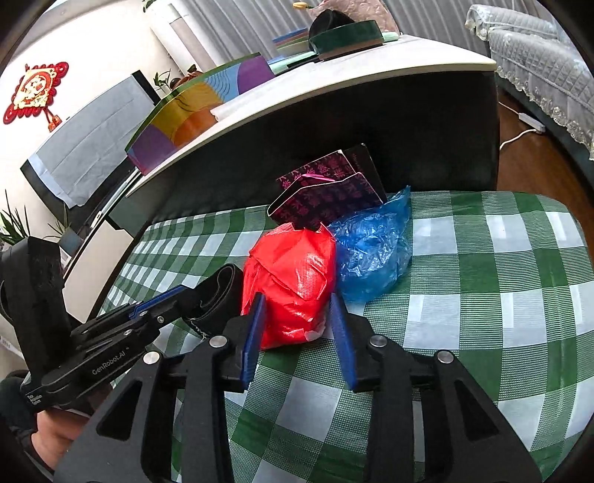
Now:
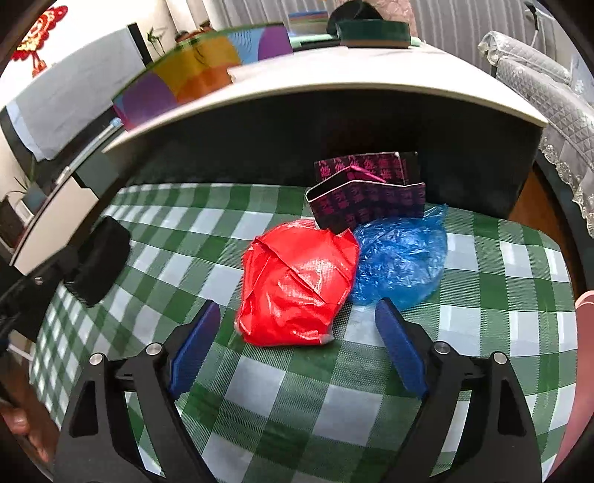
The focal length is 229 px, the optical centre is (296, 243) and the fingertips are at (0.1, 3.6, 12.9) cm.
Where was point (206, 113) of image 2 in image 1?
[198, 151]
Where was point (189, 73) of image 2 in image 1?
[178, 120]
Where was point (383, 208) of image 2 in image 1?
[341, 206]
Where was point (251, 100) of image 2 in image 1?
[231, 131]
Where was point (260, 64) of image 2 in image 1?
[240, 98]
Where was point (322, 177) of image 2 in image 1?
[287, 190]
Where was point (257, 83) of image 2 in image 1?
[237, 116]
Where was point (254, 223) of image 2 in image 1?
[248, 241]
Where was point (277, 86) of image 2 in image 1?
[252, 113]
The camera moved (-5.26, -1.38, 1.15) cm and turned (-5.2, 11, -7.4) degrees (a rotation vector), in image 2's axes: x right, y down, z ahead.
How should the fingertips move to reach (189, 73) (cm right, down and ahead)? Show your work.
Match in image 1: (178, 120)
Lens distortion: significant, but it mostly cancels in the depth
Corrected for the turn = (178, 120) rotated by (5.2, -11, 7.4) degrees = (128, 53)
Parallax in x = 128 − 189 = -61 px
Pixels from centre = 128 − 296 = -168 px
Depth = (focal length × move right − pixels from centre × move ahead) / parallax = (229 × (-5.26) − (-168) × 1.15) / (-61) = (-1204.54 − (-193.2)) / (-61) = -1011.34 / (-61) = 16.6 cm
Right of the camera ≈ -11.0 cm
Down from the camera ≈ -17.6 cm
From the fingertips = (right, down, depth) − fingertips = (-11.0, -17.6, 16.6) − (0.1, 3.6, 12.9) = (-11.1, -21.2, 3.7) cm
Is that point where the fingertips would close? no
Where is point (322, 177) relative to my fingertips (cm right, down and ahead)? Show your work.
Match in image 1: (287, 190)
Lens distortion: small
Corrected for the turn = (287, 190) rotated by (5.2, -11, 7.4) degrees = (250, 162)
Parallax in x = 250 − 322 = -72 px
Pixels from centre = 250 − 296 = -46 px
Depth = (focal length × move right − pixels from centre × move ahead) / parallax = (229 × (-5.26) − (-46) × 1.15) / (-72) = (-1204.54 − (-52.9)) / (-72) = -1151.64 / (-72) = 16.0 cm
Right of the camera ≈ 1.9 cm
Down from the camera ≈ -4.8 cm
From the fingertips = (right, down, depth) − fingertips = (1.9, -4.8, 16.0) − (0.1, 3.6, 12.9) = (1.8, -8.4, 3.1) cm
Is that point where the fingertips would close? no
